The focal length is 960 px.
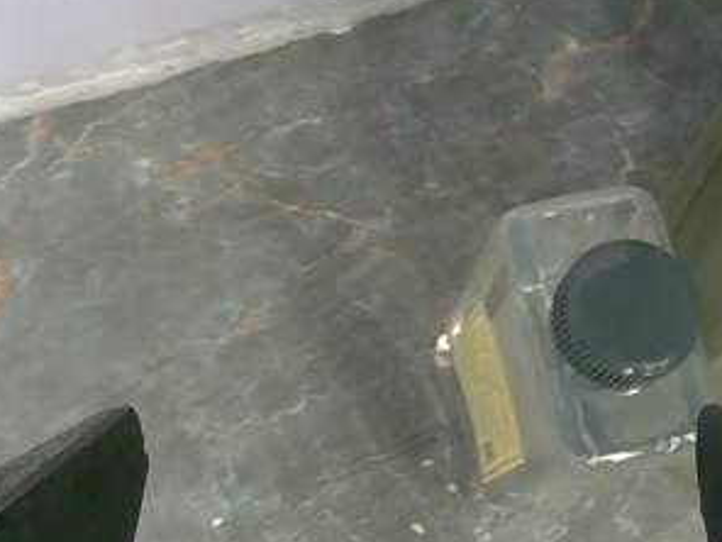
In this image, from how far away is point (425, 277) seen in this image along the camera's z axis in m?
0.411

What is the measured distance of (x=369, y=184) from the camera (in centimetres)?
42.3

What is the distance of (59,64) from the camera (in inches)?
16.17

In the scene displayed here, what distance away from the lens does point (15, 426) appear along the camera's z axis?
387mm

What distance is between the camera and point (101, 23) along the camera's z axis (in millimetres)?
393

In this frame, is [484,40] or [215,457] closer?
[215,457]

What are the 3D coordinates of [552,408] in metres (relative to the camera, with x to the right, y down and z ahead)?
(0.049, 0.035, 0.239)

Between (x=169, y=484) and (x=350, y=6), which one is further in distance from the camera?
(x=350, y=6)

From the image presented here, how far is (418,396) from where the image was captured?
1.298ft

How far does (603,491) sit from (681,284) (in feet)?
0.608

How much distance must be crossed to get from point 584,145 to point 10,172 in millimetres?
253

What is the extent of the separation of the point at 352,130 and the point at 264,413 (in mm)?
132

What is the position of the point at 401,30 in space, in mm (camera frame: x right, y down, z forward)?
(19, -112, 447)

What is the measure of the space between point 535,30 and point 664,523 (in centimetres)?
23.2

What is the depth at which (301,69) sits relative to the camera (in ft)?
1.439

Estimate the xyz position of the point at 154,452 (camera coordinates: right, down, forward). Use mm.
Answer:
(-82, 73, 386)

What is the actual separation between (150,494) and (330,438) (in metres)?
0.074

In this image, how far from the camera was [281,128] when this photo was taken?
43.0 cm

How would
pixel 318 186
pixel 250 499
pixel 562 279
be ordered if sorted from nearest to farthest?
1. pixel 562 279
2. pixel 250 499
3. pixel 318 186

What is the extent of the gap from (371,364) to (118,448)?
10.38 inches

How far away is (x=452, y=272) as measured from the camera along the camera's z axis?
412 millimetres

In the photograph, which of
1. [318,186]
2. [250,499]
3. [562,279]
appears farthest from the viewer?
[318,186]

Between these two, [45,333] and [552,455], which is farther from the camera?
[45,333]
